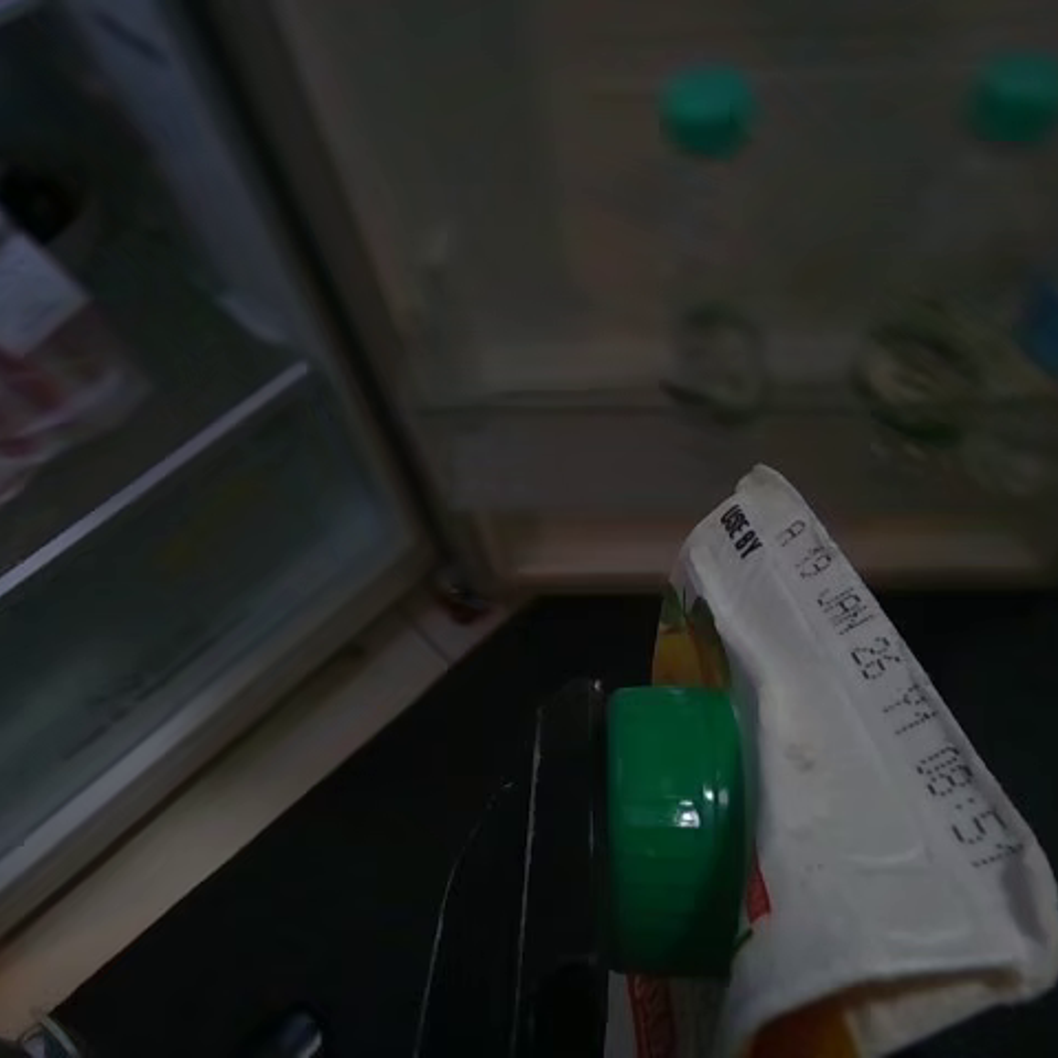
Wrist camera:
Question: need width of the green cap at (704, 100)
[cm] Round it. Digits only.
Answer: 3

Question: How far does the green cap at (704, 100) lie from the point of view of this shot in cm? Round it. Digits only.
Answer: 30

